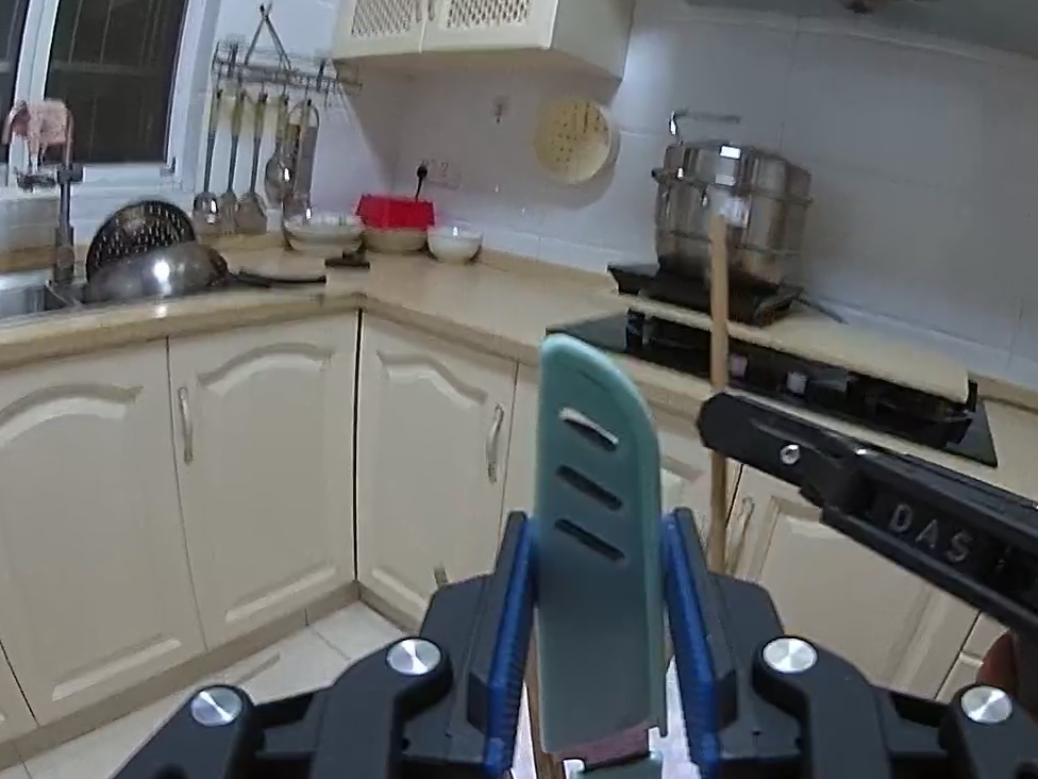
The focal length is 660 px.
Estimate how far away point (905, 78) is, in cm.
118.3
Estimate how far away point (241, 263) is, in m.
1.263
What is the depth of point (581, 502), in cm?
11.1
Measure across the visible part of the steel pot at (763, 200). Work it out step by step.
Real span ≈ 26.9 cm
Edge pixels: (656, 203), (805, 219)
Span in pixels = sqrt((805 - 656)^2 + (219 - 203)^2) = 150 px
